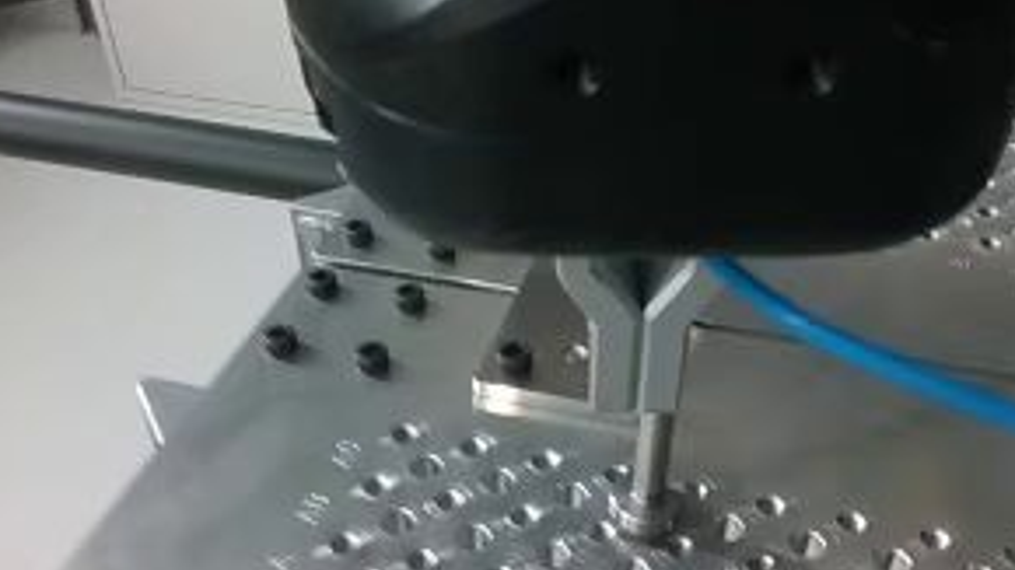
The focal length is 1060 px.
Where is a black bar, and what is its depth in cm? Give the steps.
Pixel: (152, 148)
Edge pixels: (66, 163), (74, 105)
Apparent size = sqrt((74 - 66)**2 + (163 - 105)**2) = 59 px
Physical size ~ 2.7 cm
Depth = focal length * physical size / apparent size = 1060 * 2.7 / 59 = 48.5 cm
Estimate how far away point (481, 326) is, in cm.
32.8
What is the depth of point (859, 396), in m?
0.30
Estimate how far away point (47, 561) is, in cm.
111.8
